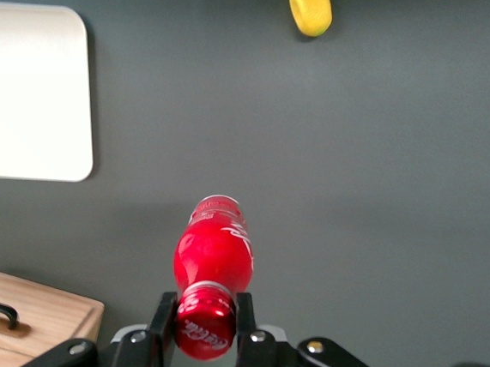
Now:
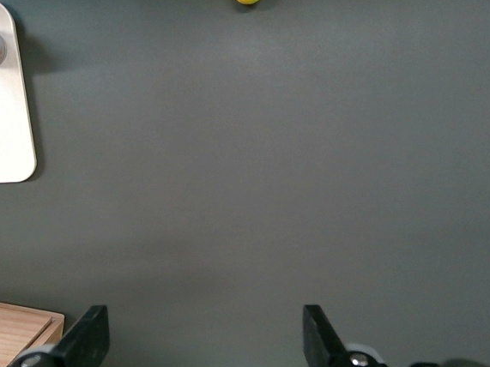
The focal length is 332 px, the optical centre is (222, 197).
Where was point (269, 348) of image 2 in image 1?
hidden
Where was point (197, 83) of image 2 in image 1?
[252, 105]
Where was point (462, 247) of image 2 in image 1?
[480, 280]
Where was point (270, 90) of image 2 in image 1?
[320, 118]
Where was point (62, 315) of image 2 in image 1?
[101, 304]
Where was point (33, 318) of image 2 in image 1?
[77, 304]
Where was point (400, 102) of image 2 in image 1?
[441, 141]
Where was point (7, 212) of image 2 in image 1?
[61, 206]
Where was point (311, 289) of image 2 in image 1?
[332, 303]
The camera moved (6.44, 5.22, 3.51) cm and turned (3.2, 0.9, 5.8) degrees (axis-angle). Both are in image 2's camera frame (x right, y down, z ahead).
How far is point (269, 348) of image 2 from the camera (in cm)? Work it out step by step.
Match in image 1: hidden, so can't triangulate
Depth by eye ≈ 60.4 cm
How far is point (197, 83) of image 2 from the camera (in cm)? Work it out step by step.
Match in image 1: (252, 105)
Lens distortion: small
Corrected for the turn = (252, 105) rotated by (-3.2, -0.9, -5.8) degrees = (238, 122)
Parallax in x = 238 − 197 = 41 px
Pixels from centre = 238 − 222 = 16 px
Depth = (focal length × move right − pixels from centre × move ahead) / parallax = (332 × 6.44 − 16 × 3.51) / 41 = (2138.08 − 56.16) / 41 = 2081.92 / 41 = 50.8 cm
